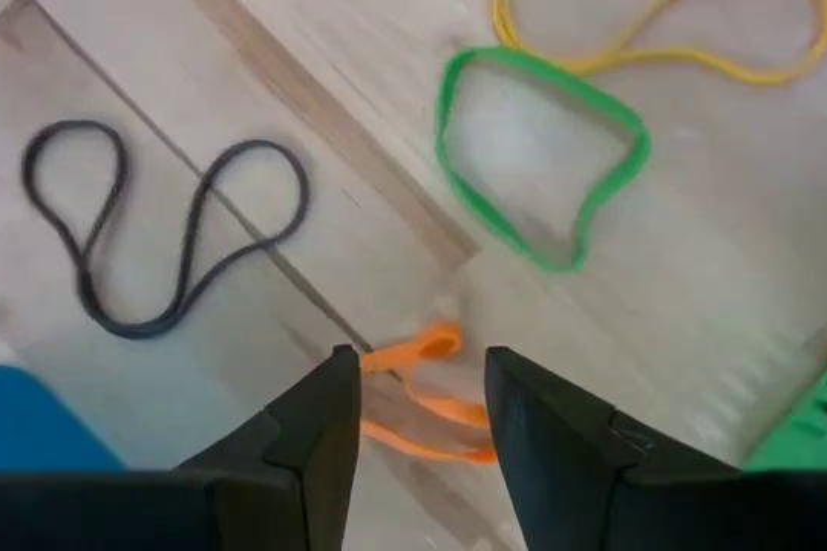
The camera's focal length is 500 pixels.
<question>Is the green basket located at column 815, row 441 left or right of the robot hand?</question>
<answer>right</answer>
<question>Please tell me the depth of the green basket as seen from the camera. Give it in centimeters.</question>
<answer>11.9</answer>
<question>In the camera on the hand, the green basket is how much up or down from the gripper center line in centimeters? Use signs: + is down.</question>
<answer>2.2</answer>
